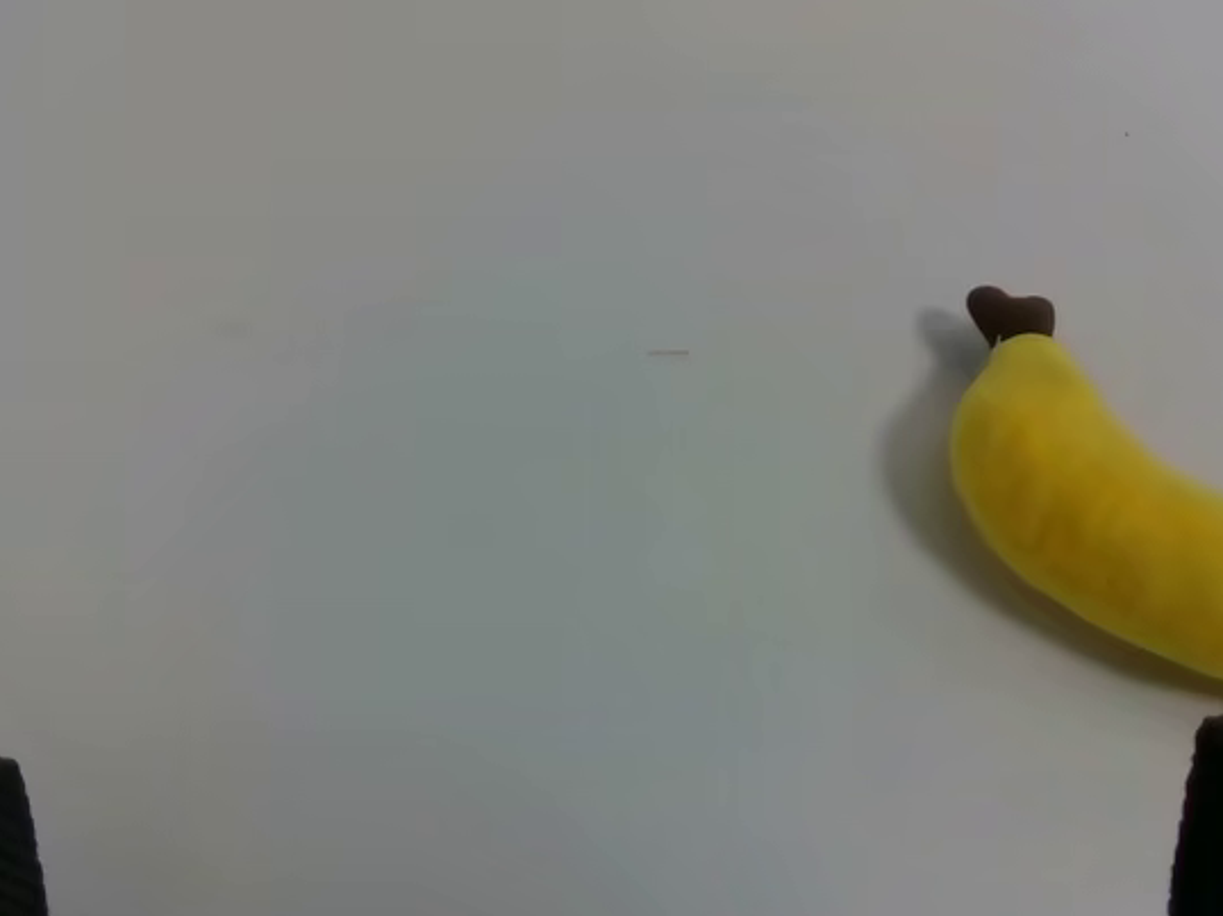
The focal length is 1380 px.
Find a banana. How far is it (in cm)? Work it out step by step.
Position in the image: (1108, 512)
Opposite edges: (1042, 592), (1161, 460)
Size in the image = √((1161 - 1042)² + (592 - 460)²) = 178 px
Actual size ≈ 4.8 cm
Distance from the camera = focal length · actual size / size in the image = 1380 · 4.8 / 178 = 37.2 cm
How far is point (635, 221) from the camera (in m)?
0.49
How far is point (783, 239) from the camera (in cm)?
48.3
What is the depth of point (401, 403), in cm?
44.1
